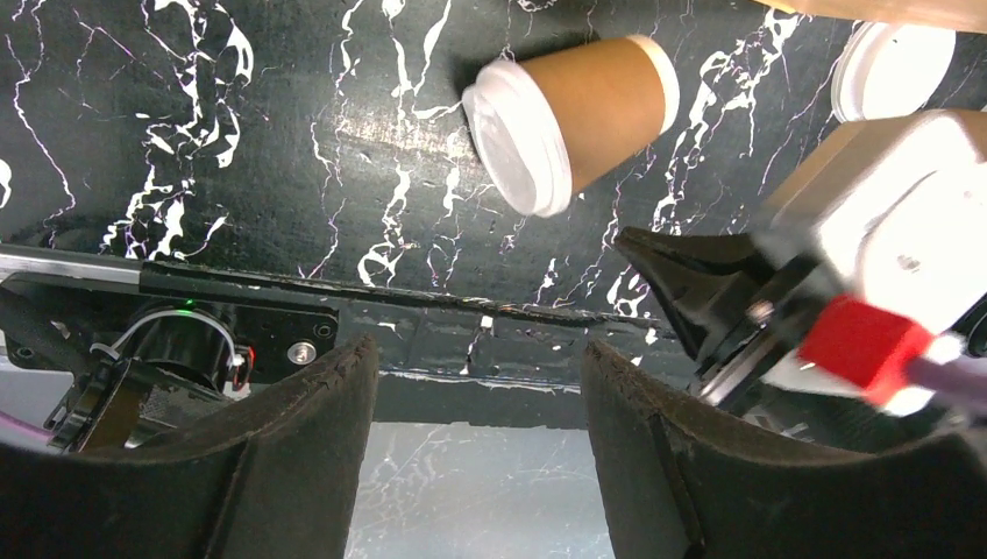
What would the cup measure tip to tip? -> 11.9 cm
Determine the physical width of the cup. -> 7.3 cm
Which one is farther, camera-wise: the cup or the white lid @ (895, 58)? -> The white lid
